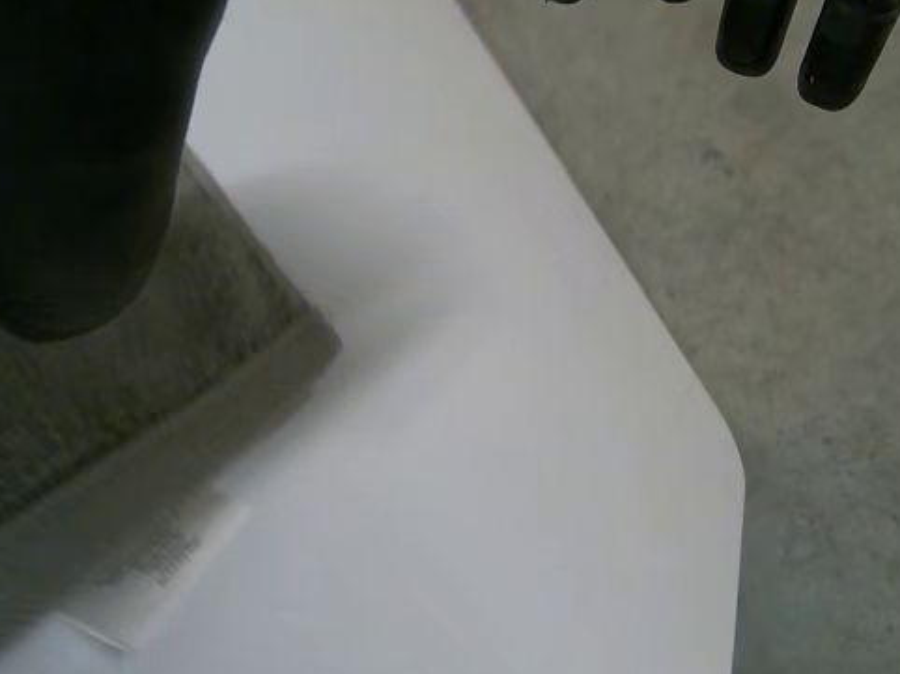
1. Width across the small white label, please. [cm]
2.0 cm
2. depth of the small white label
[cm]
19.7 cm
